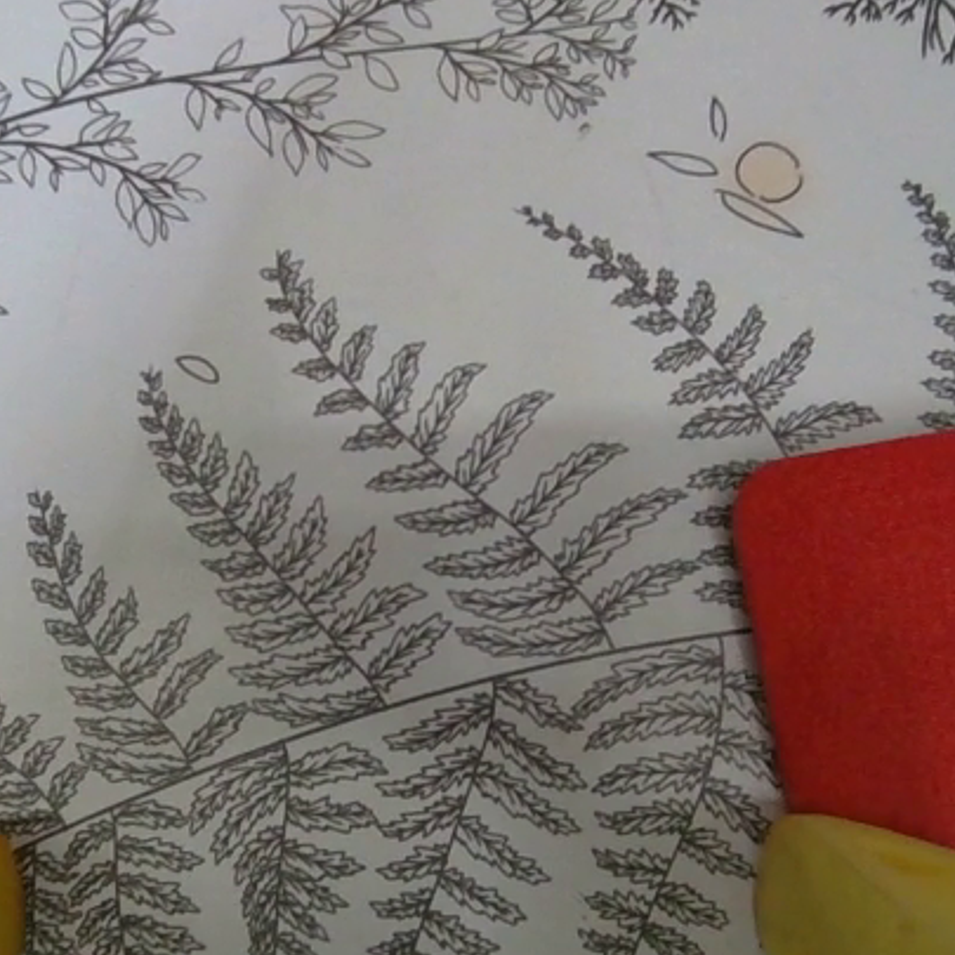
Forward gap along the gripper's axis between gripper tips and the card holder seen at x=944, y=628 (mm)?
approx. 11 mm
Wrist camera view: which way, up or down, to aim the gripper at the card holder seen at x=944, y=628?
up
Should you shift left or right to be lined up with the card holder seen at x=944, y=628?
right
